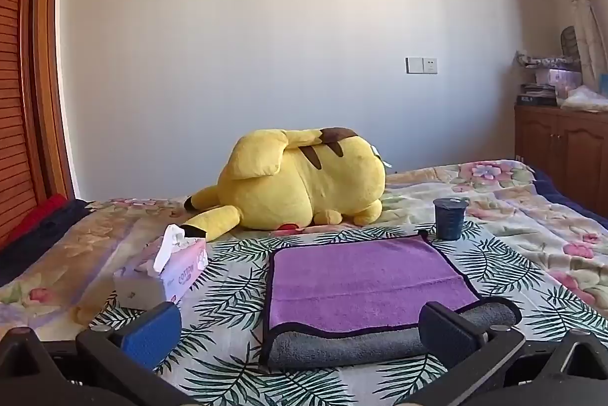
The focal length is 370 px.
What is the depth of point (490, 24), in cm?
163.0
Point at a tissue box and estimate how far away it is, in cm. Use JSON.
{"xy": [163, 275], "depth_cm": 46.0}
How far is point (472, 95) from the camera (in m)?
1.76
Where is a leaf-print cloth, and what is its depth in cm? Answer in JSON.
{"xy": [230, 298], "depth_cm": 50.5}
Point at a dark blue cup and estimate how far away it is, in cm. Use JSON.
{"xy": [449, 218], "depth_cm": 63.5}
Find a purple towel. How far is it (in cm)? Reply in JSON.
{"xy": [364, 280], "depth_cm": 52.3}
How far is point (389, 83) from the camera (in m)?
1.73
